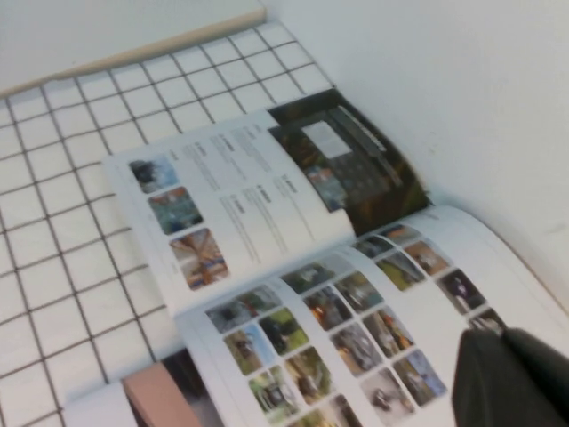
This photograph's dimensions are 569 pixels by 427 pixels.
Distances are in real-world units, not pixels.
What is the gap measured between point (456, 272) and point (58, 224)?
386 millimetres

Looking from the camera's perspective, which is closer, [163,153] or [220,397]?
[220,397]

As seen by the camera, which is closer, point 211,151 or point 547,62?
point 547,62

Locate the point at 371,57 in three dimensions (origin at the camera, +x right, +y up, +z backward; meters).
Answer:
(0.099, 0.188, -0.607)

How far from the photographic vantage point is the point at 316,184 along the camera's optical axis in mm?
582

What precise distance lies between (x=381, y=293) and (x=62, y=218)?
0.32m

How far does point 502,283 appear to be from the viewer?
0.48 meters

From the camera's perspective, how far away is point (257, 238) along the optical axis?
1.751 ft

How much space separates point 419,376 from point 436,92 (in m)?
0.28

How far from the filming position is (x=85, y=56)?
26.36 inches

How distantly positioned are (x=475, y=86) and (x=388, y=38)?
125 millimetres

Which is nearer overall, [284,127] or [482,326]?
[482,326]

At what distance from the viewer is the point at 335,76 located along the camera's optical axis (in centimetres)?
68.8

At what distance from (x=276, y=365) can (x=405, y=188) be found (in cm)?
26.5

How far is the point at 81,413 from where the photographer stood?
432mm

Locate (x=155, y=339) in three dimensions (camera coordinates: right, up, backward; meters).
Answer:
(-0.113, -0.101, -0.479)

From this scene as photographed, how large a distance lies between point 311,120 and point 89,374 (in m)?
0.37

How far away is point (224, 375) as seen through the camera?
0.42 metres

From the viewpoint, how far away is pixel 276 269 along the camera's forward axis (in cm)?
52.7

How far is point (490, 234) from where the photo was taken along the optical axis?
1.690ft

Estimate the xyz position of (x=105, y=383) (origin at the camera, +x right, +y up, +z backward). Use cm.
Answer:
(-14.8, -13.2, -45.3)
